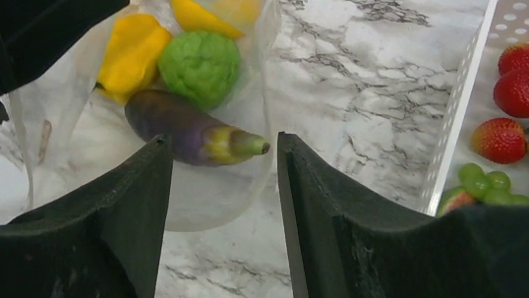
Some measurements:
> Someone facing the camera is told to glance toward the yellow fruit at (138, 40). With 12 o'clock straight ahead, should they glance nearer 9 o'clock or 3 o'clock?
3 o'clock
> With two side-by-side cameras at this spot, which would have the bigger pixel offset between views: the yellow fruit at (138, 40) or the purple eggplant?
the purple eggplant
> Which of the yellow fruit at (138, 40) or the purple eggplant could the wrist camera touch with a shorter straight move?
the purple eggplant
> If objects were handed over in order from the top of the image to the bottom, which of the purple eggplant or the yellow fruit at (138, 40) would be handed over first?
the yellow fruit
